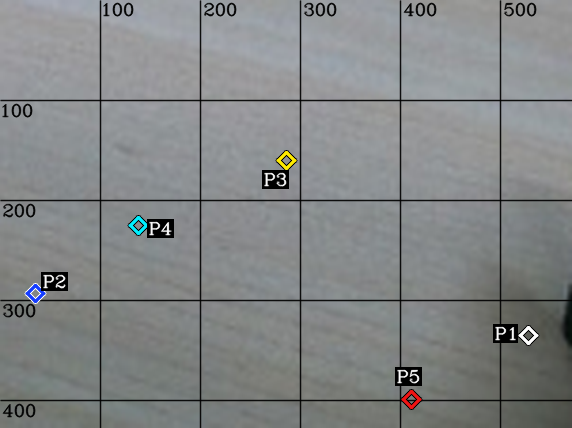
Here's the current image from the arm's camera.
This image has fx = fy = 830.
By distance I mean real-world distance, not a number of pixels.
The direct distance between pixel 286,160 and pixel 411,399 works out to 0.032 m.
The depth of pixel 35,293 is 0.096 m.
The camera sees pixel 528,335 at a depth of 0.107 m.
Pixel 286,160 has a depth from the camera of 0.109 m.
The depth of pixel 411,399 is 0.101 m.
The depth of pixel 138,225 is 0.102 m.
